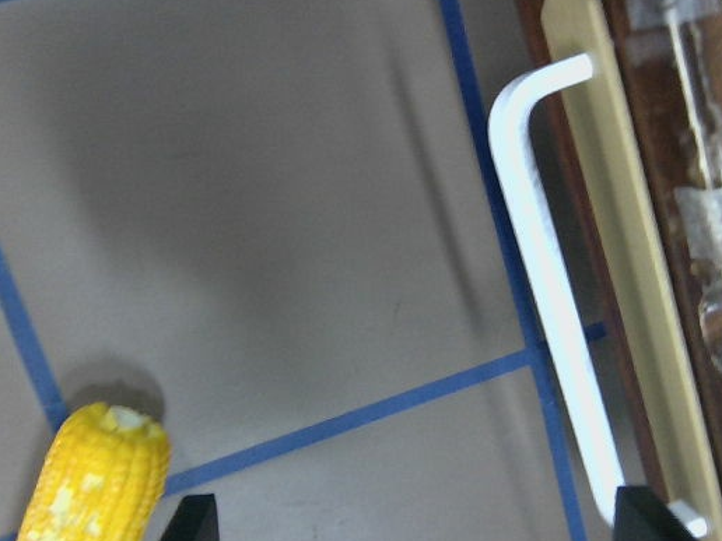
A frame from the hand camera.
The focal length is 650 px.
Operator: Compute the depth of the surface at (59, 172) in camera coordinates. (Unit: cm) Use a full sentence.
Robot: Seen from the camera, the surface at (59, 172) lies at a depth of 29.9 cm.
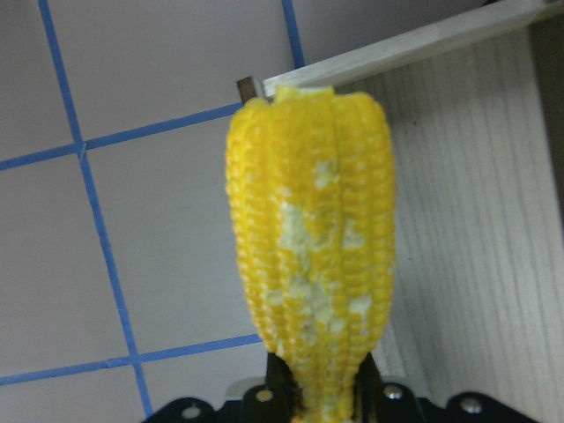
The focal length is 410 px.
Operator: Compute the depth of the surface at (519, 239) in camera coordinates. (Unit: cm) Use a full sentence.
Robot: Seen from the camera, the surface at (519, 239) lies at a depth of 31.6 cm.
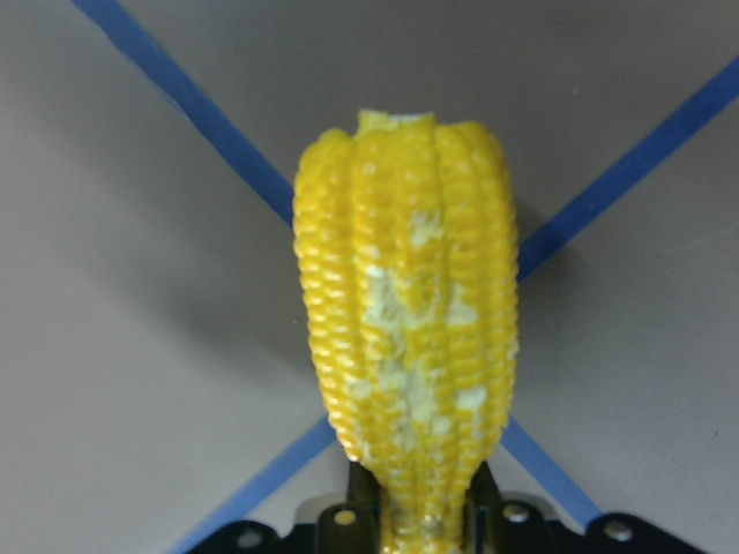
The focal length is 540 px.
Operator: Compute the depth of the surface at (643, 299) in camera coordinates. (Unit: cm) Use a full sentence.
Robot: Seen from the camera, the surface at (643, 299) lies at a depth of 18.2 cm.
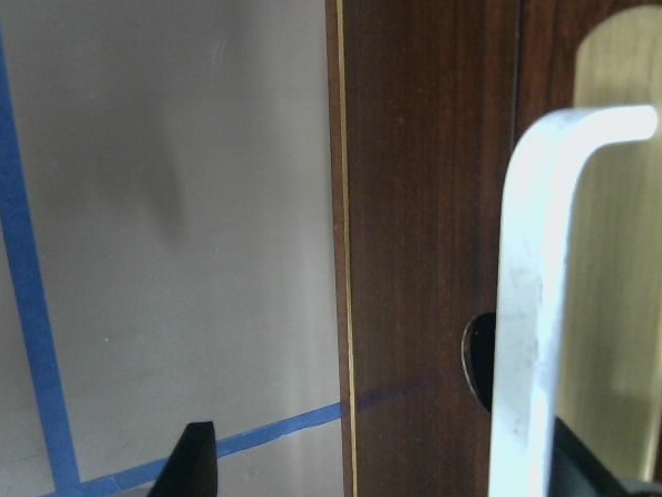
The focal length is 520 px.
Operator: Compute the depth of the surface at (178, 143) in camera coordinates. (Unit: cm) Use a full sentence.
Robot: Seen from the camera, the surface at (178, 143) lies at a depth of 22.0 cm.
